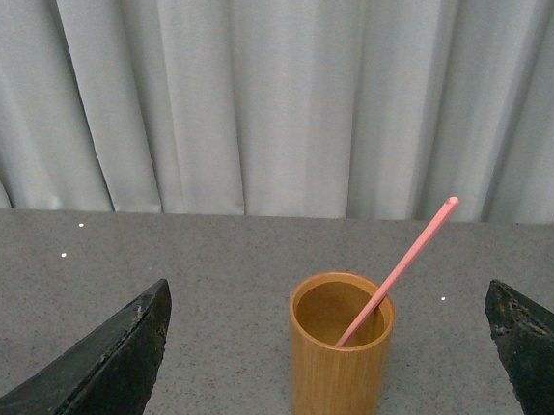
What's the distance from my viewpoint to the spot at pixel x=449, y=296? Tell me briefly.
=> 0.481 m.
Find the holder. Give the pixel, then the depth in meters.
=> x=341, y=351, 0.270 m
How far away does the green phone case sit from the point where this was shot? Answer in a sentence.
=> There isn't a green phone case in this view.
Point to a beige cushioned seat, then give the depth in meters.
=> I don't see any beige cushioned seat in this image.
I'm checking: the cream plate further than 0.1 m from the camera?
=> The camera can't see the cream plate from here.
